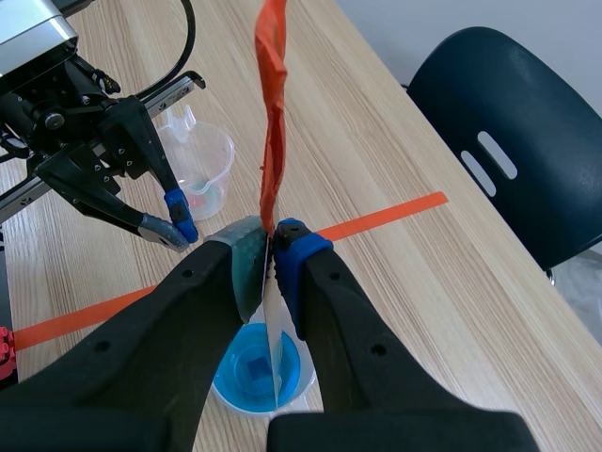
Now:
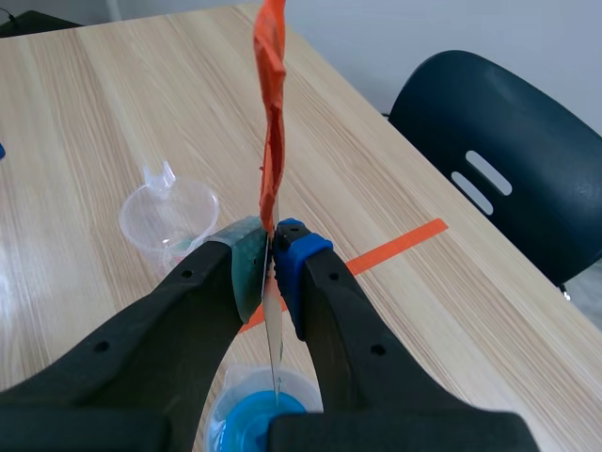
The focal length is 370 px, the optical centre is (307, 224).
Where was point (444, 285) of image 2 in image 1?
[436, 254]
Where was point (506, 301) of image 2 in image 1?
[492, 275]
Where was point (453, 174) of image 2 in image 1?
[463, 153]
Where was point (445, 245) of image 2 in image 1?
[443, 217]
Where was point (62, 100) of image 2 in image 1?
[89, 34]
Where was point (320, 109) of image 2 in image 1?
[340, 72]
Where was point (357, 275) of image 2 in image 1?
[356, 234]
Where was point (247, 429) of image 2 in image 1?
[241, 354]
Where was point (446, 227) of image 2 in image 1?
[446, 200]
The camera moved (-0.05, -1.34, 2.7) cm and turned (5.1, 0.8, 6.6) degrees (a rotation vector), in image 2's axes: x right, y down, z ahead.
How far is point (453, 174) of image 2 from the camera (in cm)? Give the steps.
Same point in image 1: (463, 153)
Lens distortion: small
With the camera's turn undone = (463, 153) rotated by (-5.1, -0.8, -6.6) degrees = (448, 170)
Disparity in x = 448 - 453 = -5 px, too small to triangulate
Estimated depth ≈ 73.9 cm
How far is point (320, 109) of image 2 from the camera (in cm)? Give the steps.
Same point in image 1: (340, 72)
Lens distortion: small
With the camera's turn undone = (340, 72) rotated by (-5.1, -0.8, -6.6) degrees = (319, 107)
Disparity in y = 107 - 109 = -2 px, too small to triangulate
Estimated depth ≈ 62.1 cm
